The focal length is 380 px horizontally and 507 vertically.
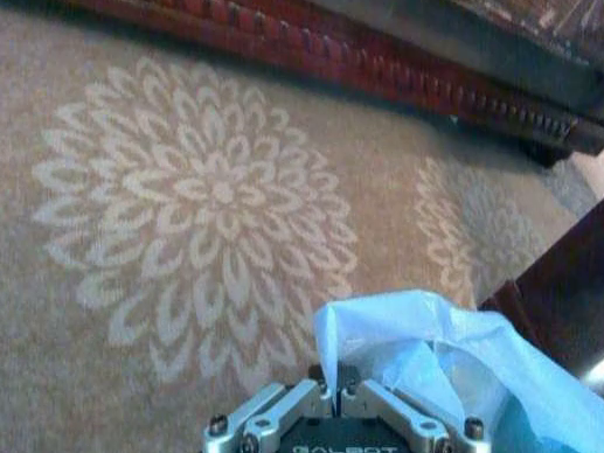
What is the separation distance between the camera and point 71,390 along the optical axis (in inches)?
14.15

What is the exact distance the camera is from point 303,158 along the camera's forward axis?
0.68 meters

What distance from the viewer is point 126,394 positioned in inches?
14.85

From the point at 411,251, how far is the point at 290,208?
0.24 m

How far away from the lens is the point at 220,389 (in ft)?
1.38

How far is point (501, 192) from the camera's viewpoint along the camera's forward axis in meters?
0.97

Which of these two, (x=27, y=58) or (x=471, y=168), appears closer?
(x=27, y=58)

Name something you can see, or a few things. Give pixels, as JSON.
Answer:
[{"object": "bag film", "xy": [425, 361]}]

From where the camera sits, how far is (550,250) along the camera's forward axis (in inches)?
23.21

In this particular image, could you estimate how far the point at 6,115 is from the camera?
476 mm

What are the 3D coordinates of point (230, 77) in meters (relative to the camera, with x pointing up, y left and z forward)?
(0.201, 0.128, 0.702)

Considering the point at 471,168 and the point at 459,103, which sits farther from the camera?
the point at 471,168

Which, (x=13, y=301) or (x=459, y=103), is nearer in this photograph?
(x=13, y=301)

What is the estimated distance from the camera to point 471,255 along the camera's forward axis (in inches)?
30.08

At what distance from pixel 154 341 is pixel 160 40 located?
424 millimetres

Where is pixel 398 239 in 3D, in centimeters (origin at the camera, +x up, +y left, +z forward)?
(-1.9, -17.7, 68.7)

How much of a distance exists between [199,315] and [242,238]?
4.47 inches

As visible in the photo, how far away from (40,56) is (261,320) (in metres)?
0.41
